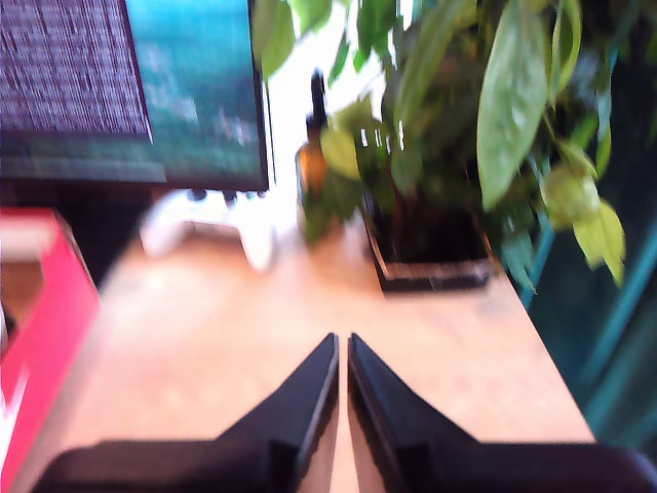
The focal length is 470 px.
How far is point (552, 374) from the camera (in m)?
0.44
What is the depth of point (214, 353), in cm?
45.0
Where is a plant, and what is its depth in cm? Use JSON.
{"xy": [482, 123], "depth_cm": 31.0}
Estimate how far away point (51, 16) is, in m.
0.37
